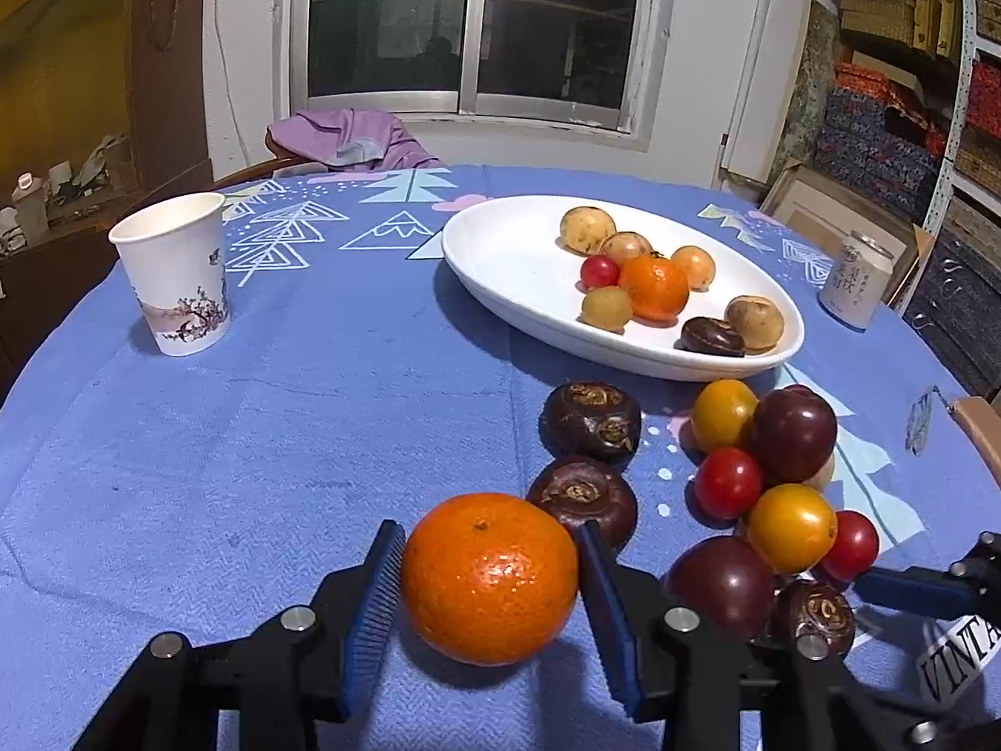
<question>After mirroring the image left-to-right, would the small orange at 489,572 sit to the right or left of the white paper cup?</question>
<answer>left</answer>
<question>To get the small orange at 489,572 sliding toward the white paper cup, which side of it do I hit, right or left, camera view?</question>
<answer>right</answer>
